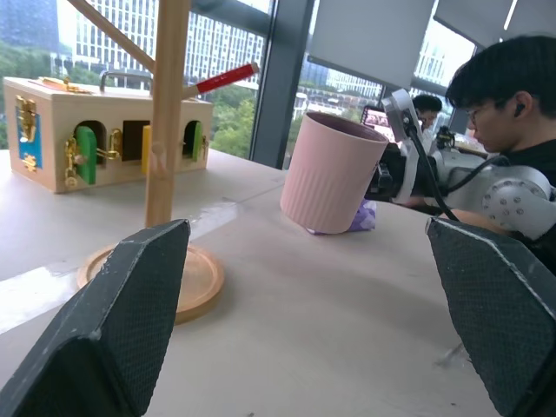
I'm trying to figure out how much farther back point (389, 269) is than point (179, 42). Any idea? (Unit: mm) A rough figure will do. Tell me briefly. 239 mm.
Please determine how far apart point (506, 261) and point (520, 363) are. (Unit: mm) A rough figure will do. Answer in a sentence. It comes to 19 mm.
Depth estimate for point (480, 270), please. (Unit: mm) A rough figure will do. Tell me briefly. Roughly 76 mm.
What distance is there between point (179, 42) and point (195, 152)? (Unit: mm) A rough figure will do. Tell me briefly. Best guess: 470 mm.
What's nearer the camera in this picture, point (195, 152) or point (445, 172)? Answer in a sentence. Pretty sure it's point (445, 172).
